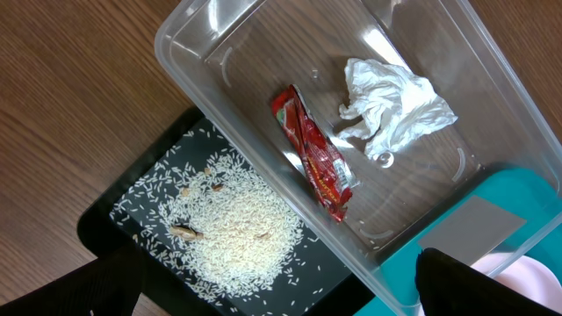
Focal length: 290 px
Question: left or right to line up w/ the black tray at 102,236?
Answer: left

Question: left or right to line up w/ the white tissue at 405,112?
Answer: right

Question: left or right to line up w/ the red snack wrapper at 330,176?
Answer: right

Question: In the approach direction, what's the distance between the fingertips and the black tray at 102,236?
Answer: ~15.7 centimetres

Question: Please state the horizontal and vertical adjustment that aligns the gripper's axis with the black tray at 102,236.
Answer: left: 18.7 centimetres and down: 13.0 centimetres

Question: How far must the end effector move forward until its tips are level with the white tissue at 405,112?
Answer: ~18.0 centimetres

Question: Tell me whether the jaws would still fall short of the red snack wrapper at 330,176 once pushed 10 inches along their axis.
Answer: no

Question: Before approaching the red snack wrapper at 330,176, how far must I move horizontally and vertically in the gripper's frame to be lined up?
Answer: right: 4.8 centimetres and down: 6.9 centimetres

